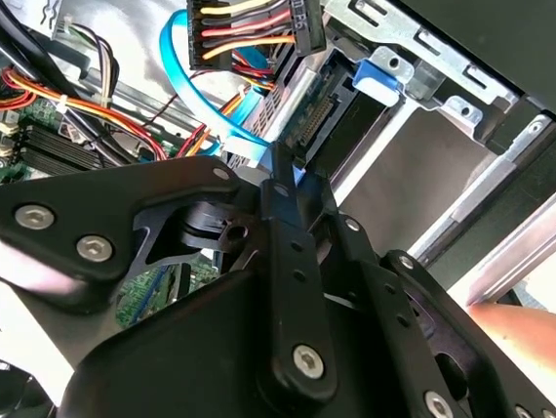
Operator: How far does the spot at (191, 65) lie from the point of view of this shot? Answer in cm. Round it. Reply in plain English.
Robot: Along the camera's viewing axis, the spot at (191, 65) is 13 cm out.
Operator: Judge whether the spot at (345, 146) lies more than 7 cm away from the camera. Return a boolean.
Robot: True
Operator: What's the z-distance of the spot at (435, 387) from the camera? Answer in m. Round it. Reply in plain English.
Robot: The range from the camera to the spot at (435, 387) is 0.07 m.
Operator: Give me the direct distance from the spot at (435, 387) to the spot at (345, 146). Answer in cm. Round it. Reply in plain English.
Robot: The Euclidean distance from the spot at (435, 387) to the spot at (345, 146) measures 11 cm.
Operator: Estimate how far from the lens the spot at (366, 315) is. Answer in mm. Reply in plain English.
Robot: Looking through the camera, the spot at (366, 315) is about 88 mm away.
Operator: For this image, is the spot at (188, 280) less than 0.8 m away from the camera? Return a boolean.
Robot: True
